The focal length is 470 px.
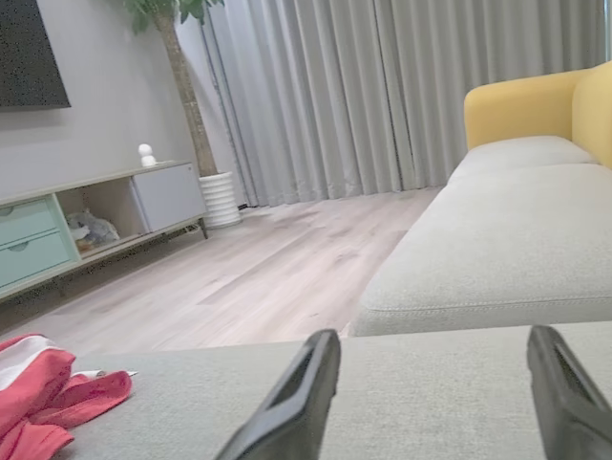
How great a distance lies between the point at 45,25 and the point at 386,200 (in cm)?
210.0

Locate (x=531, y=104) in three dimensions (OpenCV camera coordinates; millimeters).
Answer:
(1219, -704, 2501)

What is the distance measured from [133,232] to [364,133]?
181.1 cm

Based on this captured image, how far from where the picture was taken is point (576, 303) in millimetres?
532

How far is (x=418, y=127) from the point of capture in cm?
361.9

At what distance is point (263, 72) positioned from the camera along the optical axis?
4011mm

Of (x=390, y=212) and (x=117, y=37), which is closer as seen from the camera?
(x=390, y=212)

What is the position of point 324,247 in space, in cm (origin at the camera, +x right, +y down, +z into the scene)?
(9.4, 8.8, 247.8)

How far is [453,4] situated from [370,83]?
0.787 m

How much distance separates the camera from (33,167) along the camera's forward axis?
9.105 ft

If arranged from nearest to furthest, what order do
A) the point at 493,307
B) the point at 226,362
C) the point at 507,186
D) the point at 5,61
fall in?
the point at 226,362 < the point at 493,307 < the point at 507,186 < the point at 5,61

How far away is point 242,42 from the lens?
4025mm

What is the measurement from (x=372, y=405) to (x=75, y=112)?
10.125ft

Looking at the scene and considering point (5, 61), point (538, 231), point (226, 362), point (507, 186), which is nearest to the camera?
point (226, 362)

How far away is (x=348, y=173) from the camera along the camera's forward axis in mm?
3923

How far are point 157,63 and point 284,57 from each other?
34.48 inches

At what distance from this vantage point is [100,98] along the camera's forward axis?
3.208 meters

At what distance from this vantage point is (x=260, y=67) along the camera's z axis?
13.172 ft

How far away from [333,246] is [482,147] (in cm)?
93.7

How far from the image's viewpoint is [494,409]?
0.285m

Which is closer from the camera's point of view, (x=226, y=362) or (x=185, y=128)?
(x=226, y=362)

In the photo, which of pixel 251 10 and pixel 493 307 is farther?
pixel 251 10

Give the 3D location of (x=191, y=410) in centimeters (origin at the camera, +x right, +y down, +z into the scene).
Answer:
(-9.2, 14.7, 39.8)
